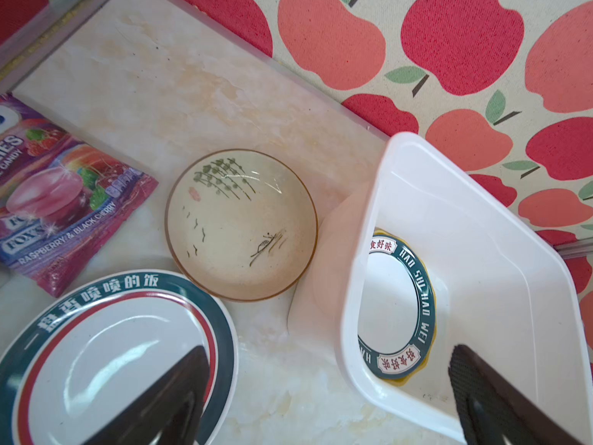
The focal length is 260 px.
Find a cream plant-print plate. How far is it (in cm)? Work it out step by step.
Position in the image: (241, 223)
Edge pixels: (167, 203), (315, 246)
Apparent size = √((315 - 167)² + (246 - 203)²) = 154 px
Actual size ≈ 17.7 cm
Distance = focal length · actual size / apparent size = 260 · 17.7 / 154 = 29.9 cm
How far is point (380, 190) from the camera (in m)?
0.221
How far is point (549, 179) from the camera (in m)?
0.592
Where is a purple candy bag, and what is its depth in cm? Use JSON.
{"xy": [48, 191], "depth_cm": 22.8}
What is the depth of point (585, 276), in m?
0.732
